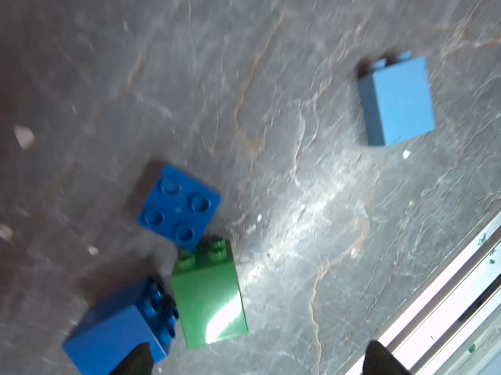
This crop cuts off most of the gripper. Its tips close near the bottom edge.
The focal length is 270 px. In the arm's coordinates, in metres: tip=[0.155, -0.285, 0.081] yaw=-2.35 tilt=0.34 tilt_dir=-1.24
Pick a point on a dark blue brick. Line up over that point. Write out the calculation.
Dark blue brick: at (110, 335)
Going straight down, the gripper lands at: (242, 298)
Offset right in the image ≈ -0.063 m
Offset up in the image ≈ -0.013 m
Image right, in the arm's axes = (cos(yaw), sin(yaw)) = (cos(-2.35), sin(-2.35)) = (-0.703, -0.711)
Image up, in the arm's axes = (-sin(yaw), cos(yaw)) = (0.711, -0.703)
Move = offset right · image right + offset up · image up = -0.063 · (-0.703, -0.711) + (-0.013) · (0.711, -0.703) = (0.035, 0.054) m
New position = tip + move = (0.155, -0.285) + (0.035, 0.054) = (0.190, -0.231) m
Distance to move = √(0.035² + 0.054²) = 0.064 m
Lined up before the move (within 0.02 m)? 0.064 ≥ 0.02, so no
